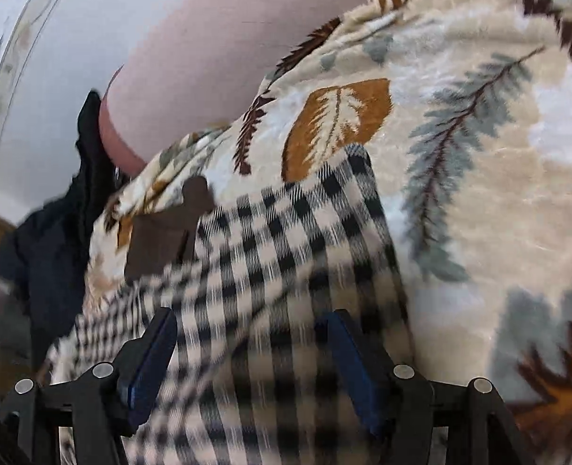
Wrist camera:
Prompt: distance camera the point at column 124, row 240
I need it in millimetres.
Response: roughly 468 mm

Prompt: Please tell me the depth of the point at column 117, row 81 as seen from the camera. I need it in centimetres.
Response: roughly 44.5 cm

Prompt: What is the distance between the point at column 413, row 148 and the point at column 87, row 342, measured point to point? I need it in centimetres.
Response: roughly 47.3 cm

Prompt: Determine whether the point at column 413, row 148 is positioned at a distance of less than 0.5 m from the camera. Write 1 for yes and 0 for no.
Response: 1

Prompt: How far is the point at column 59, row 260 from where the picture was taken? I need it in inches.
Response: roughly 17.9 in

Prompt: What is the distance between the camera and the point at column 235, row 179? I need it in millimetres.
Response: roughly 326 mm

